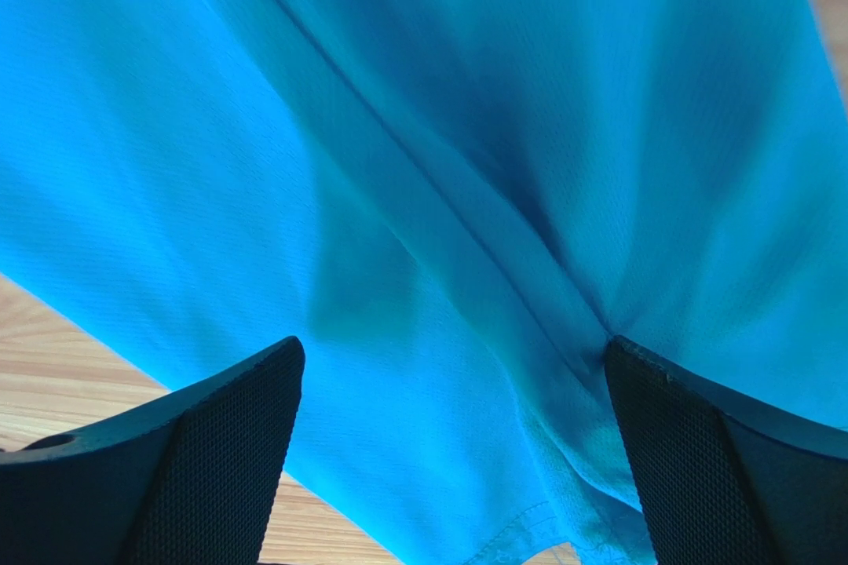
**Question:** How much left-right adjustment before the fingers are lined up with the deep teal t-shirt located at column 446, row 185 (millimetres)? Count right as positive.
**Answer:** -3

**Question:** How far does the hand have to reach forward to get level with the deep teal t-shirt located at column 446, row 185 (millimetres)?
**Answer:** 17

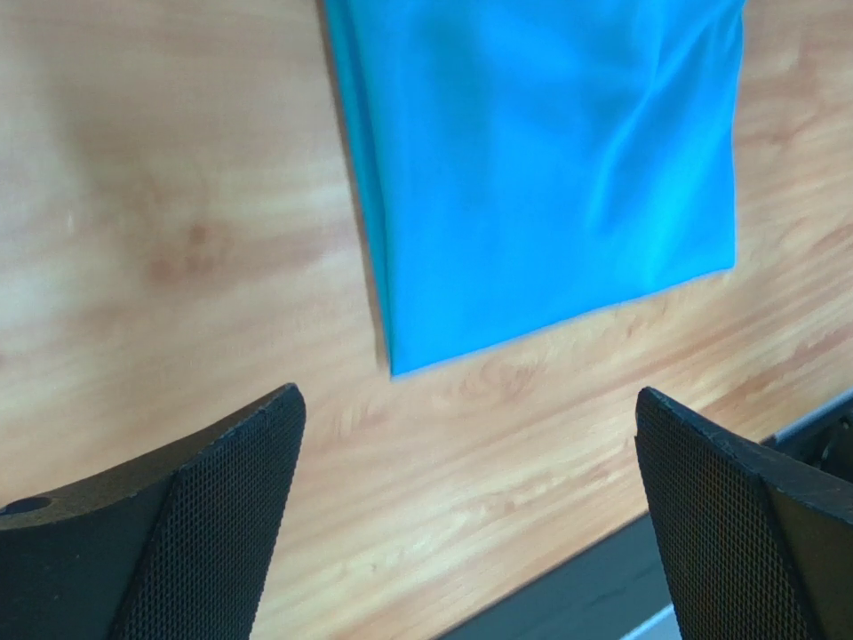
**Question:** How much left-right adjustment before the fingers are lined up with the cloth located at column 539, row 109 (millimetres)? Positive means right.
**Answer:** 29

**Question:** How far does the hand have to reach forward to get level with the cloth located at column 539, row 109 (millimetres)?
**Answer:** 150

